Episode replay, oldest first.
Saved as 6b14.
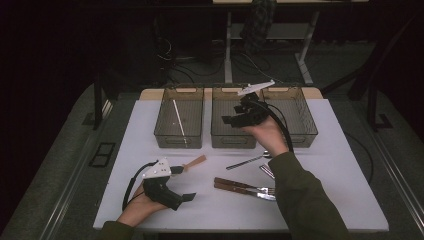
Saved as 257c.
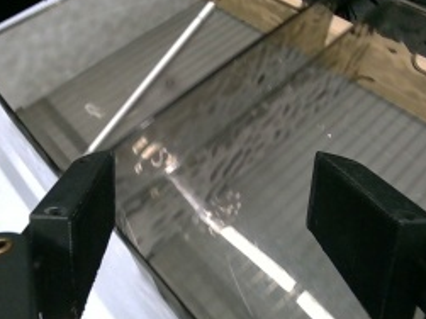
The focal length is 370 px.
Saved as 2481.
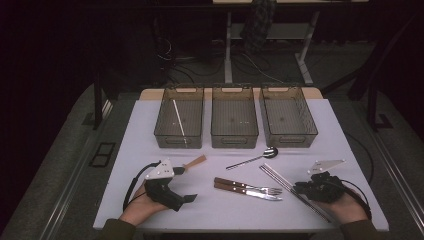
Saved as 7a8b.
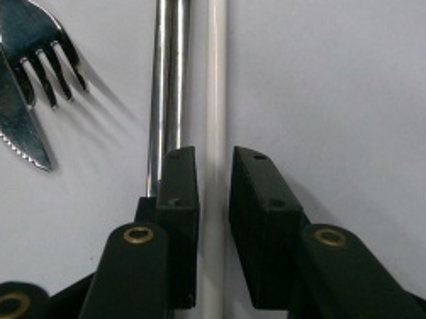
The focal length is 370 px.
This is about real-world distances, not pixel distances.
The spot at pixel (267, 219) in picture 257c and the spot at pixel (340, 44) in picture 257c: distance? 5.2 in
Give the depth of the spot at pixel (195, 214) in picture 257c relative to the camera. 10.5 in
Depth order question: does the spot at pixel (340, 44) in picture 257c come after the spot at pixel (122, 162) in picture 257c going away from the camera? yes
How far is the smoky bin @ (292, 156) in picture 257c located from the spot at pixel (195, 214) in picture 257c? 3.5 in
